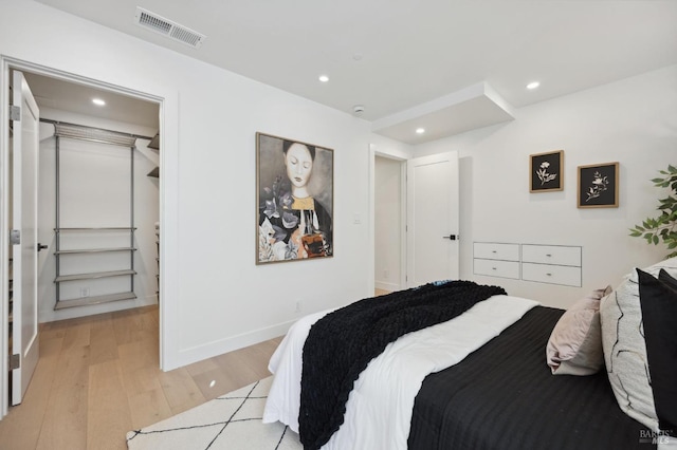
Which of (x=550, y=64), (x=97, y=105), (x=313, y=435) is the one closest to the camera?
(x=313, y=435)

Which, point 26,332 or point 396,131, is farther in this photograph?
point 396,131

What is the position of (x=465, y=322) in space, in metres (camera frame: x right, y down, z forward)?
(0.70, 0.54, 1.59)

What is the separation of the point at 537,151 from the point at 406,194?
1.74 m

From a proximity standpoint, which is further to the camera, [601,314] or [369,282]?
[369,282]

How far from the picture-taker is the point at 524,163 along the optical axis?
3.44m

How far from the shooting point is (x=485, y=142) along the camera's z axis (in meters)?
3.76

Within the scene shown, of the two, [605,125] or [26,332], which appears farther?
[605,125]

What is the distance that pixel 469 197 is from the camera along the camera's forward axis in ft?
12.8

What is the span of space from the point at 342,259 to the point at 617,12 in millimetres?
3096

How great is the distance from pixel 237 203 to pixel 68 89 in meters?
2.20

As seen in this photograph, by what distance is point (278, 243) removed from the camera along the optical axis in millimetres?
2998

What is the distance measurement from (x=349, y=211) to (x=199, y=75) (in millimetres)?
2126

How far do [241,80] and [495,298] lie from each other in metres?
2.89

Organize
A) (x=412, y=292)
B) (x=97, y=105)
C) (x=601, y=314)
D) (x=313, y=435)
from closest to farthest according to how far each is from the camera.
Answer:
(x=601, y=314)
(x=313, y=435)
(x=412, y=292)
(x=97, y=105)

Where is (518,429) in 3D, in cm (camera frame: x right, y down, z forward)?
(52, 59, 83)

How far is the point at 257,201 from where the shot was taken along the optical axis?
2.83 m

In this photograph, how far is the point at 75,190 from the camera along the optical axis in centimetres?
358

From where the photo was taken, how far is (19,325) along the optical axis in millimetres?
1875

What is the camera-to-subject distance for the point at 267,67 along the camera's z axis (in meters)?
2.61

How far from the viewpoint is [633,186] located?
9.07ft

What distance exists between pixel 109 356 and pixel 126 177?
2451 millimetres

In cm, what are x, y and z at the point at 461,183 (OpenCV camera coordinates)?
(171, -58, 400)
